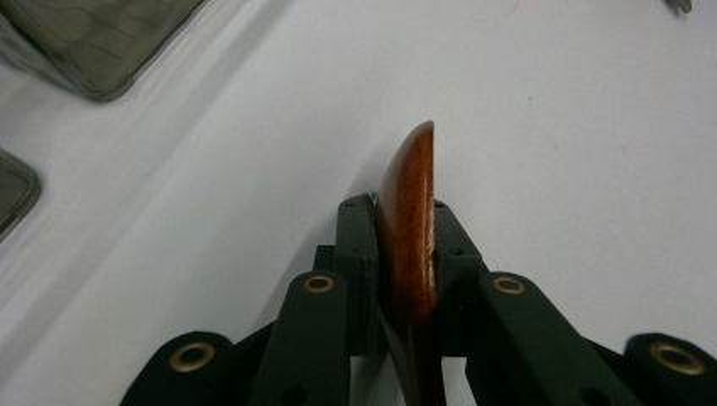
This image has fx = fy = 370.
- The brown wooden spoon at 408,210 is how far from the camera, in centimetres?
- Approximately 8.0 centimetres
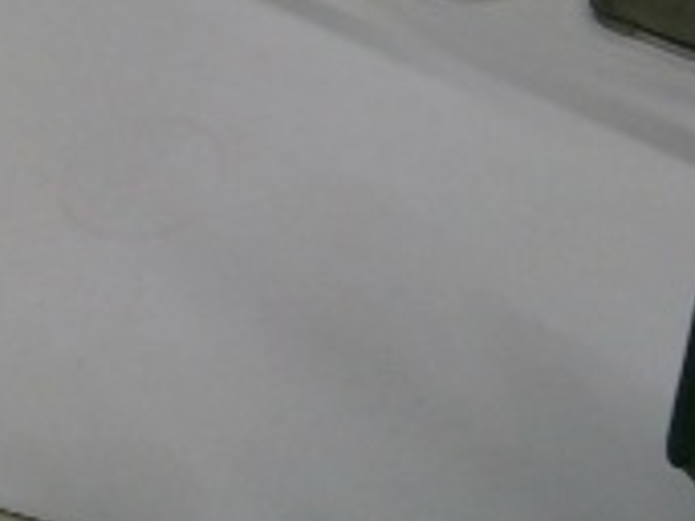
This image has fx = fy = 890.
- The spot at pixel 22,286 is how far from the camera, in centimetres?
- Approximately 17.9 centimetres
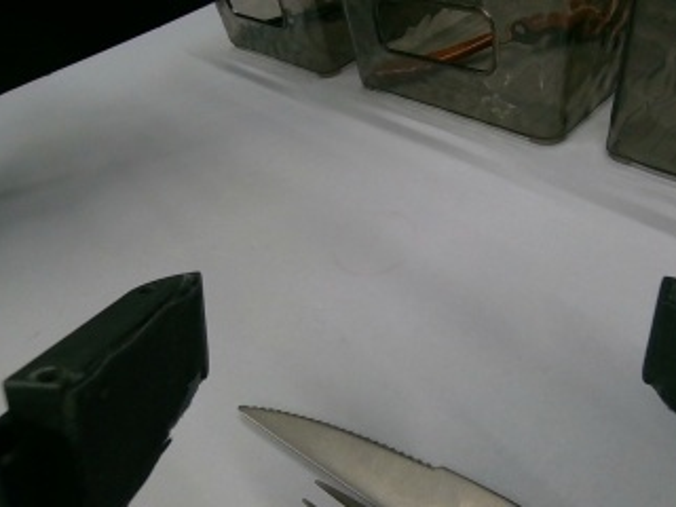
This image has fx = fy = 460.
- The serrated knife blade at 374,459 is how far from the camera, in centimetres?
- Approximately 14.0 centimetres
